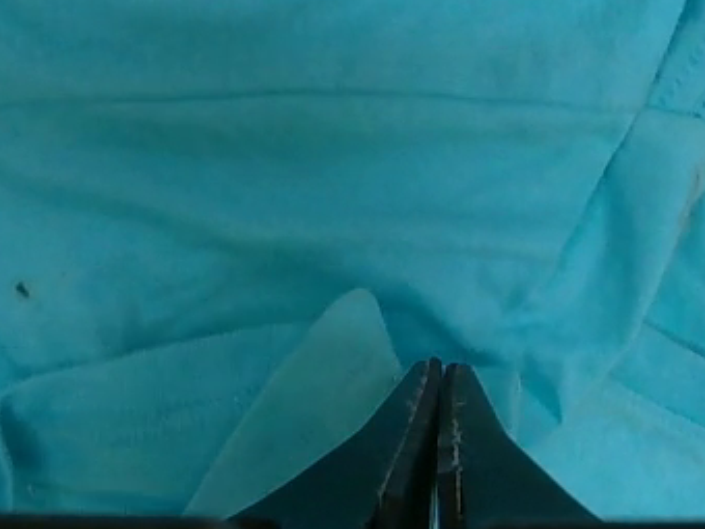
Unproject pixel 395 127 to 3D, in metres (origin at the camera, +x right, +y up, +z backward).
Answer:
(0.009, 0.028, -0.169)

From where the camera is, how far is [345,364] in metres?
0.17

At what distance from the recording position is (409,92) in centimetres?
16.8

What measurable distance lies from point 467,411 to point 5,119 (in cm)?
10.8

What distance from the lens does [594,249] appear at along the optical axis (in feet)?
0.58

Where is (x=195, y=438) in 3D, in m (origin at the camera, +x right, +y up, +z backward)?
(-0.032, -0.037, -0.175)

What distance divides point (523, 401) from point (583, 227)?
4.2 cm

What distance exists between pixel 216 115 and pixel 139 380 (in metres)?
0.06

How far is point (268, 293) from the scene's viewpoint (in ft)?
0.58

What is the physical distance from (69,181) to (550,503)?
0.398 feet

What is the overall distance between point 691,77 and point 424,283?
7.1cm

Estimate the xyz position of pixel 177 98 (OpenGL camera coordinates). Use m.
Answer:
(-0.034, 0.032, -0.167)

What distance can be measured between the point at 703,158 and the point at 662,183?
1.1 centimetres

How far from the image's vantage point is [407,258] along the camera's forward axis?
0.17 m

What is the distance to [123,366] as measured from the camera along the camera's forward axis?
0.17 metres

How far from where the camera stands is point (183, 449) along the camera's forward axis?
0.575 ft

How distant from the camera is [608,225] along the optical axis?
175 mm

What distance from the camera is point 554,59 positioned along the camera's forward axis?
6.51 inches
